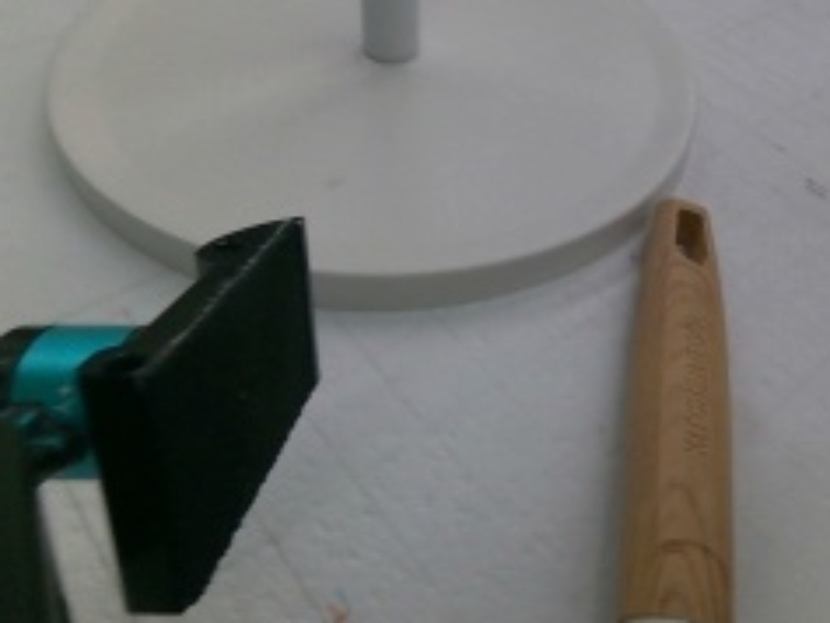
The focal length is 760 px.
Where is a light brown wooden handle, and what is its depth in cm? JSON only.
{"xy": [681, 421], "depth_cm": 16.0}
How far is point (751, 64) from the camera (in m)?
0.303
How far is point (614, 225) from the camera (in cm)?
21.6
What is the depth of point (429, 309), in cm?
19.8
